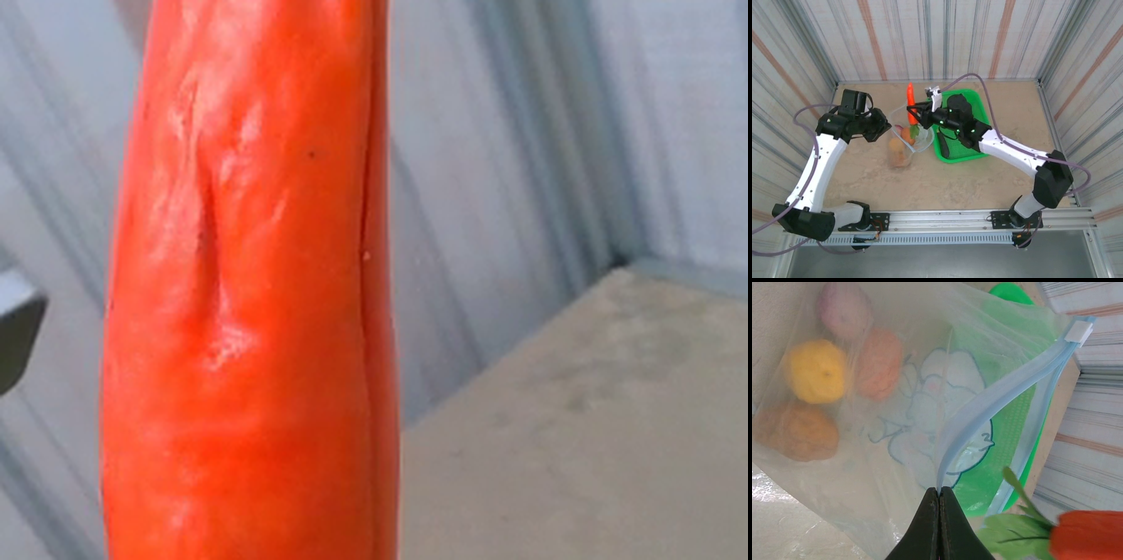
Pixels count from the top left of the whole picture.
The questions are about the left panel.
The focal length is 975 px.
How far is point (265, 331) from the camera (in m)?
0.069
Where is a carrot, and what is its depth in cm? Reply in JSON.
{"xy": [250, 351], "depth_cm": 7.0}
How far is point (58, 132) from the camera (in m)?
0.586
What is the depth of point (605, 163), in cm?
73.6
